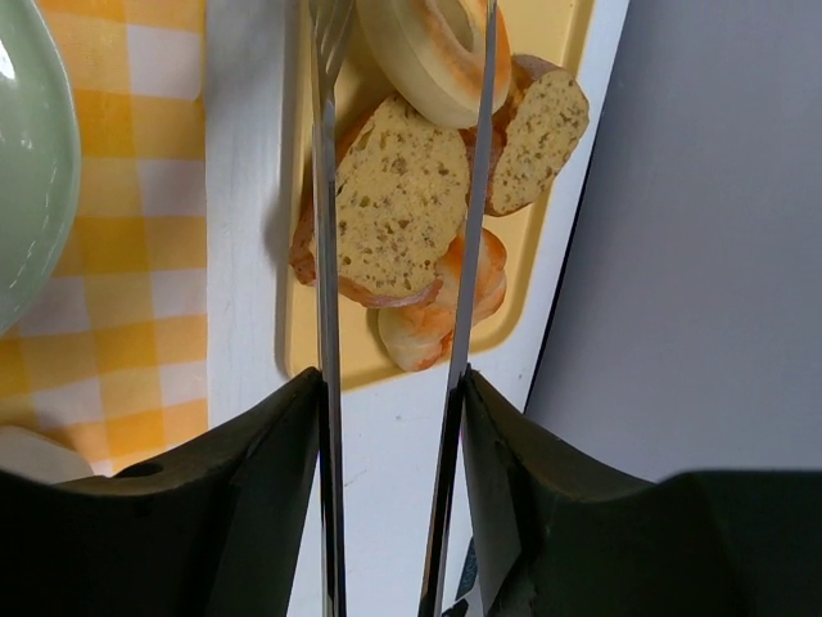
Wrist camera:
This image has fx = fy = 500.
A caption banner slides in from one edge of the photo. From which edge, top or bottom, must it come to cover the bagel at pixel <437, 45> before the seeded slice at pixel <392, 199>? top
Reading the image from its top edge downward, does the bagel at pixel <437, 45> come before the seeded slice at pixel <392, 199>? yes
